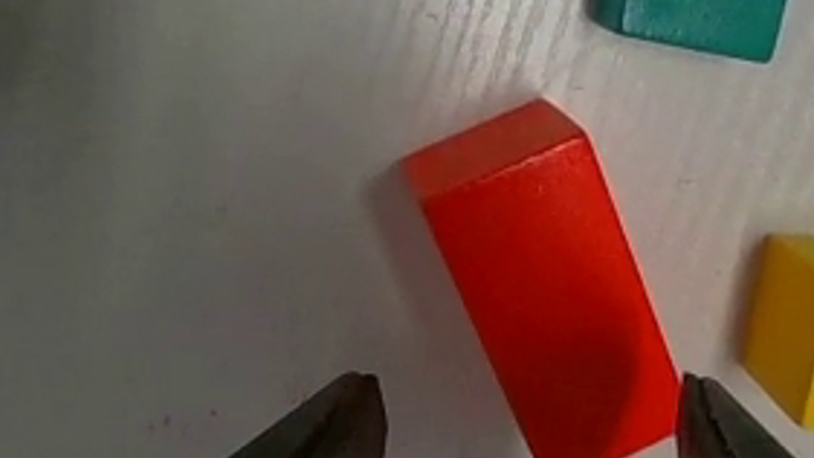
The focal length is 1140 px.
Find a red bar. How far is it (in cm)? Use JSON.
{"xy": [511, 189], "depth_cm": 15.3}
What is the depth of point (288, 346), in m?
0.18
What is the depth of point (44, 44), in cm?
15.4
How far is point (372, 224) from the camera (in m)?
0.17
